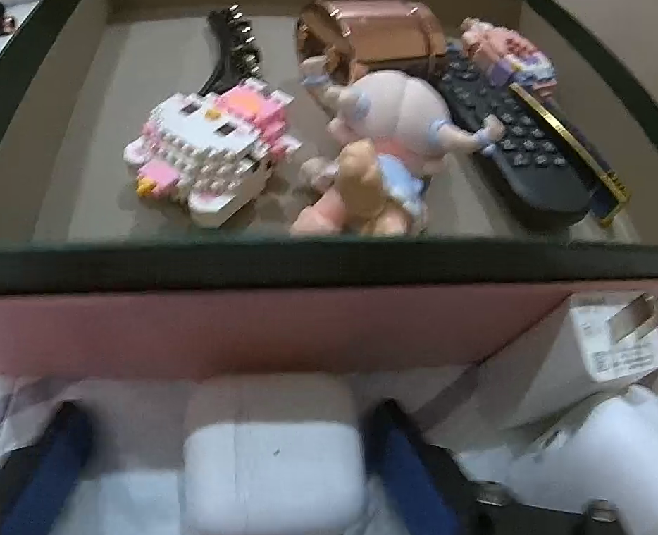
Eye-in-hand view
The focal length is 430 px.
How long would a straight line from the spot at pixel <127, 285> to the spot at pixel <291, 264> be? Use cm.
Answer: Around 3.0 cm.
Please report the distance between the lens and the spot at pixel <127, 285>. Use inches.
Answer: The camera is 2.8 in from the spot at pixel <127, 285>.
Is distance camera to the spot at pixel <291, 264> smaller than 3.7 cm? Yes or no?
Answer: No
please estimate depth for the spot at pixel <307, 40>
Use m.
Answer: I'd say 0.167 m.
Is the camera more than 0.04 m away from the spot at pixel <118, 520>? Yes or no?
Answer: Yes
